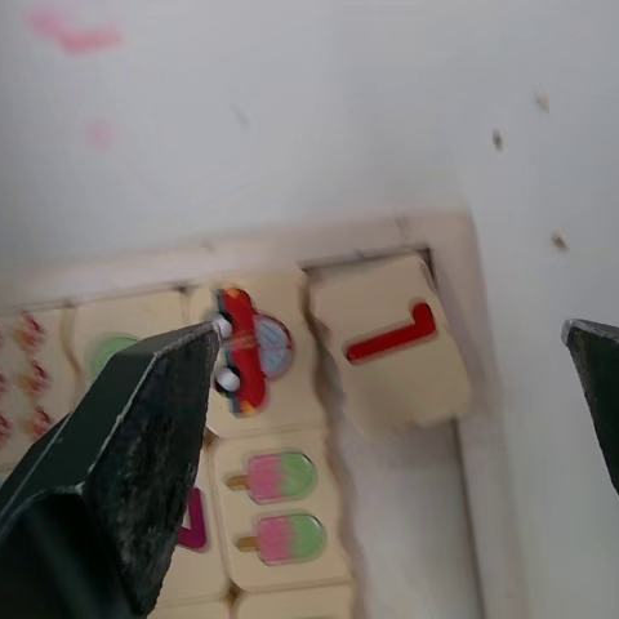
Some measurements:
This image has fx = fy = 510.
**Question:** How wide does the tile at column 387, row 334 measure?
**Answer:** 2.6 cm

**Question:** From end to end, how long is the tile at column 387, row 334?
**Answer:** 3.7 cm

